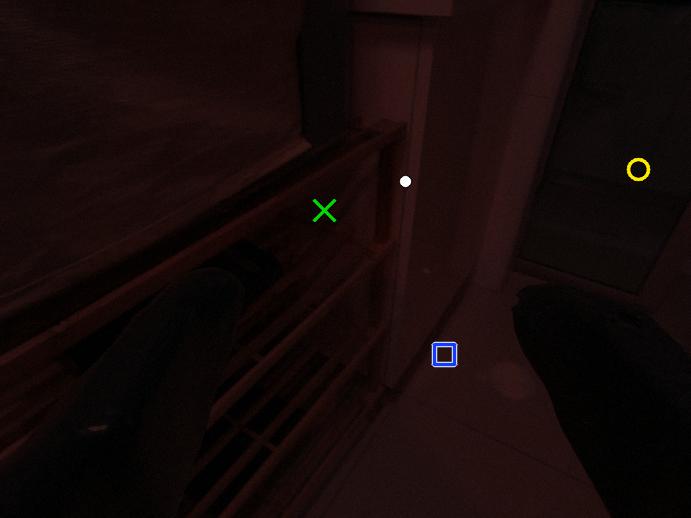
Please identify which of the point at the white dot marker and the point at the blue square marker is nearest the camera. The point at the white dot marker
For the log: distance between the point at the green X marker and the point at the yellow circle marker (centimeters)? Roughly 86.4 cm
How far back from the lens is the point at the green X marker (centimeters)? Roughly 70.9 cm
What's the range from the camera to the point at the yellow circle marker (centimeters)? Roughly 109.0 cm
